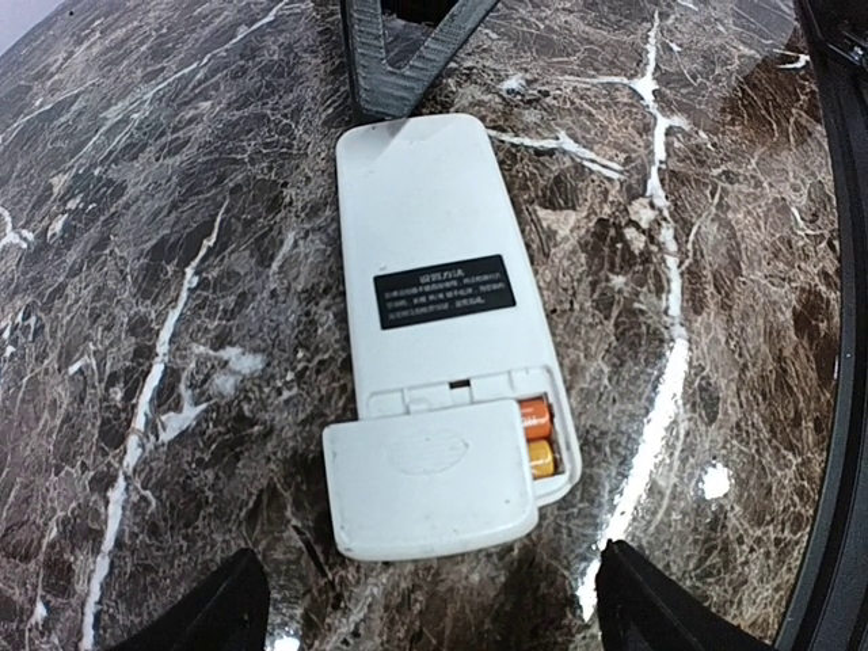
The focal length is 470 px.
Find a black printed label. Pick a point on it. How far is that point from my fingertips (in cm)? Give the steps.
Where the fingertips would meet: at (433, 573), depth: about 9.2 cm
Black printed label: at (450, 290), depth: about 12.7 cm
Ahead = object depth - fingertip depth = 12.7 - 9.2 = 3.5 cm
Right of the fingertips: about 0.5 cm
Down from the fingertips: about -6.4 cm
Straight-line distance = sqrt(ahead^2 + right^2 + down^2) = sqrt(3.5^2 + 0.5^2 + (-6.4)^2) = 7.3 cm
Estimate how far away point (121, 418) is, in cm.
13.4
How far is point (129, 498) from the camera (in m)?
0.123
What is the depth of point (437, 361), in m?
0.118
